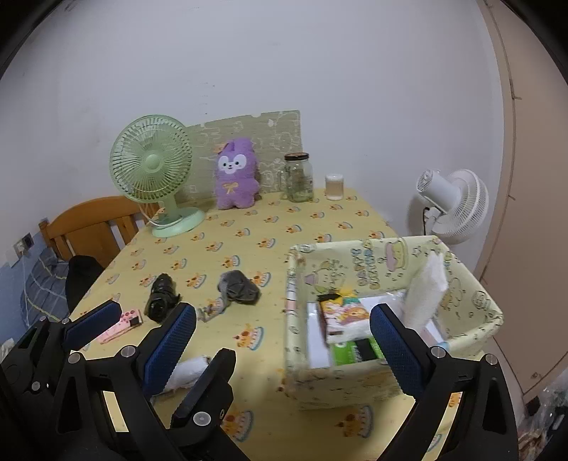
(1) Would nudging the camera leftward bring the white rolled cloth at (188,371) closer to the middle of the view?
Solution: yes
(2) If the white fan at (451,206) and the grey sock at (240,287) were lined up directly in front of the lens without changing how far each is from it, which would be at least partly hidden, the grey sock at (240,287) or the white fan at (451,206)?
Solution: the white fan
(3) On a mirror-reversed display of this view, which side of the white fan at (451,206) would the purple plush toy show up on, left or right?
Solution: right
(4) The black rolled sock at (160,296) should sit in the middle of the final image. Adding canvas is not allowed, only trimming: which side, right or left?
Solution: right
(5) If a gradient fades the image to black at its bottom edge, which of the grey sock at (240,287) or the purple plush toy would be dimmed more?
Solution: the grey sock
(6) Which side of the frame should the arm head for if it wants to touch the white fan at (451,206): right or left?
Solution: right
